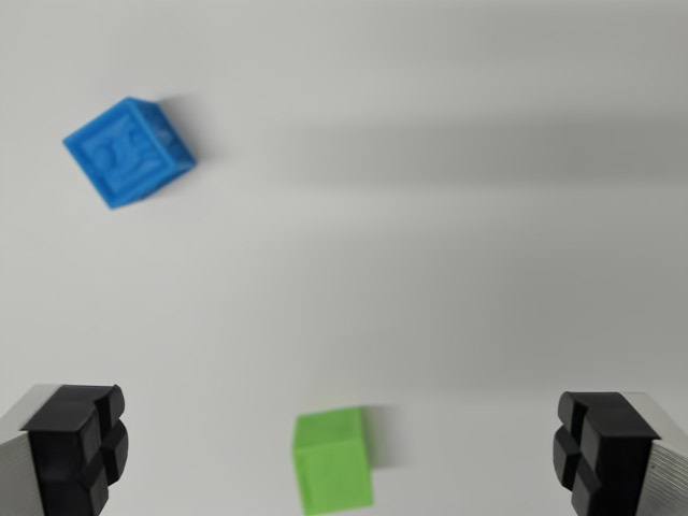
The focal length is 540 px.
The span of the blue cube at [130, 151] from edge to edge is 6.6cm.
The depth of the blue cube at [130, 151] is 36.2cm.
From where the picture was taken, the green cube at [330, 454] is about 39.9cm away.
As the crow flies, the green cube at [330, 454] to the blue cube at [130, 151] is 25.4cm.
